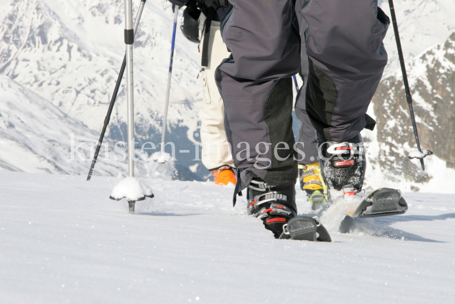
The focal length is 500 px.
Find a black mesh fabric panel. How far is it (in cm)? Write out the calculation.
Position in the image: (281, 133)
Edges: (280, 79), (282, 185)
Size in the image = sqrt((282 - 280)^2 + (185 - 79)^2) = 106 px
Actual size ≈ 26.0 cm
Distance from the camera = focal length * actual size / size in the image = 500 * 26.0 / 106 = 122.6 cm
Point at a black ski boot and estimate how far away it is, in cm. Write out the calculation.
Position in the image: (342, 162)
Edges: (318, 134), (356, 193)
Size in the image = sqrt((356 - 318)^2 + (193 - 134)^2) = 70 px
Actual size ≈ 17.4 cm
Distance from the camera = focal length * actual size / size in the image = 500 * 17.4 / 70 = 124.3 cm
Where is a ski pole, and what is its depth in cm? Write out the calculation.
Position in the image: (169, 79)
Edges: (161, 156), (176, 7)
Size in the image = sqrt((176 - 161)^2 + (156 - 7)^2) = 150 px
Actual size ≈ 85.1 cm
Distance from the camera = focal length * actual size / size in the image = 500 * 85.1 / 150 = 283.7 cm
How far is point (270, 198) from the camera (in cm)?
123.0
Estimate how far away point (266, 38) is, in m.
1.163
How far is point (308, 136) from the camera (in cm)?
189.1
